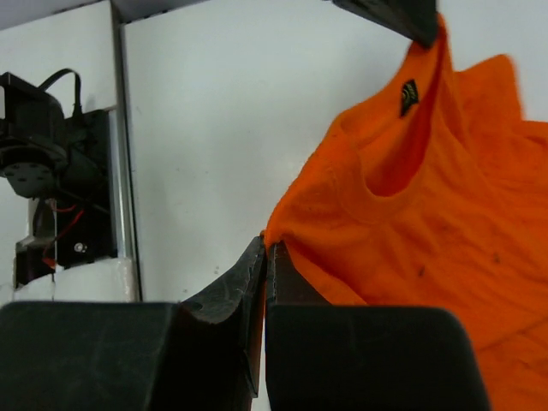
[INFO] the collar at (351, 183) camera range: 19 centimetres.
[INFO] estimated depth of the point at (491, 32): 42 centimetres.
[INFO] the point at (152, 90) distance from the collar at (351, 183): 37 centimetres.
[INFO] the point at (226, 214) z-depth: 39 centimetres.
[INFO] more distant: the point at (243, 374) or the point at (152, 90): The point at (152, 90).
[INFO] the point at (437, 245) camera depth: 33 centimetres.
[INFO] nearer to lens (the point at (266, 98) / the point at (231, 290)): The point at (231, 290).
